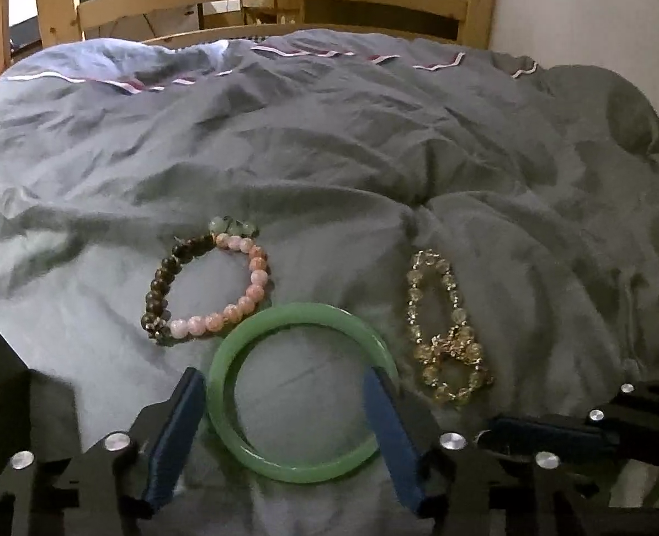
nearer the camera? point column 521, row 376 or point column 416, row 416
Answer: point column 416, row 416
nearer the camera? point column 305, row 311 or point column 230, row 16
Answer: point column 305, row 311
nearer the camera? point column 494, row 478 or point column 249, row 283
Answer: point column 494, row 478
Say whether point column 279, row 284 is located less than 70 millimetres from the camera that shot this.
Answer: no
